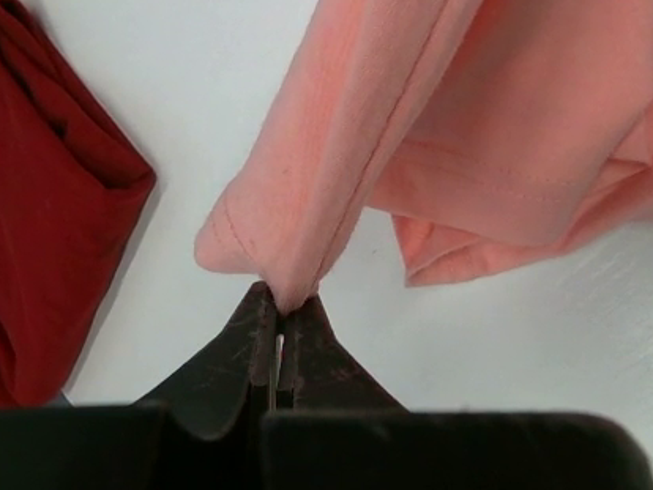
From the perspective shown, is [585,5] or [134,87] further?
[134,87]

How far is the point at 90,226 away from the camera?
300 mm

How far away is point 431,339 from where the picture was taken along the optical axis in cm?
24.4

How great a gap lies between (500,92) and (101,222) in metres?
0.201

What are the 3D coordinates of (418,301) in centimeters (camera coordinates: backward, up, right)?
(-24.2, -2.2, 3.6)

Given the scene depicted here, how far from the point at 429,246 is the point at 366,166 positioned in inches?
4.28

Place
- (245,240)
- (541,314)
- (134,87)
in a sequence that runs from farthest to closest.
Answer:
(134,87)
(541,314)
(245,240)

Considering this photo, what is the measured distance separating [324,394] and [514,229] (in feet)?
0.454

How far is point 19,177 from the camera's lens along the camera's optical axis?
32.0cm

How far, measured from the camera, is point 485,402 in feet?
0.785

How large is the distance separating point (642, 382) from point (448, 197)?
87mm

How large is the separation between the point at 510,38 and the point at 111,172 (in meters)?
0.199

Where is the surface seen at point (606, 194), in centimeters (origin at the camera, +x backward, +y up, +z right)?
(-18.8, 1.5, 8.5)

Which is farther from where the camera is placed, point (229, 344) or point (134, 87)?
point (134, 87)

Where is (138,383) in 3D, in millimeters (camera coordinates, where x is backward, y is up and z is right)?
(-375, -84, -115)

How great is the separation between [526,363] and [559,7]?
121mm

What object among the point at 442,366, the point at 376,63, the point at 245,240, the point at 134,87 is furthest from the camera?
the point at 134,87

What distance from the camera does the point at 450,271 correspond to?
0.228 m

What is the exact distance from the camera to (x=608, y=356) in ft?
0.677

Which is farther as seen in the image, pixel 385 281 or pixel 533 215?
pixel 385 281

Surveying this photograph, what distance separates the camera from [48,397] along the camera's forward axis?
16.29 inches

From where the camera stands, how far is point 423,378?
0.827 feet

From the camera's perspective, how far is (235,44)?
255 mm
